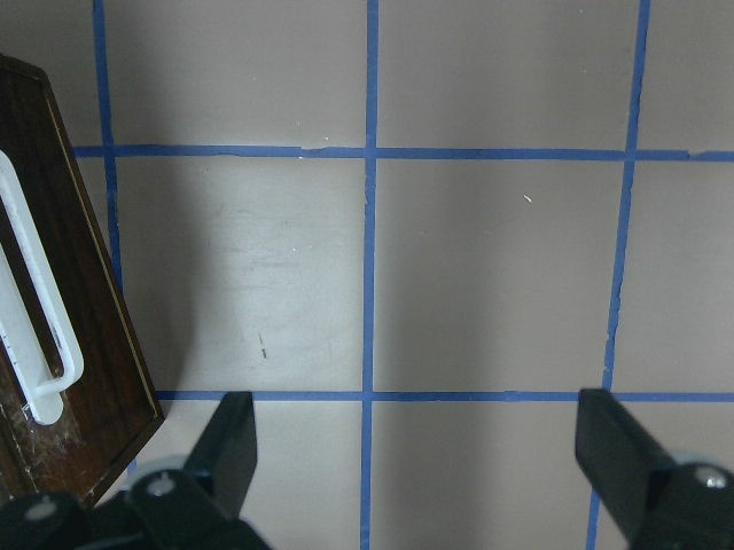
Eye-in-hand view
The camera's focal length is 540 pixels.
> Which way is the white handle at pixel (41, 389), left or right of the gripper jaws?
left
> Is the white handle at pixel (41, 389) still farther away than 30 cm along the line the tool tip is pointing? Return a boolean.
False
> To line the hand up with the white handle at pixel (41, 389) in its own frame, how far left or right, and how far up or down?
Left by 23.2 cm; down by 7.4 cm
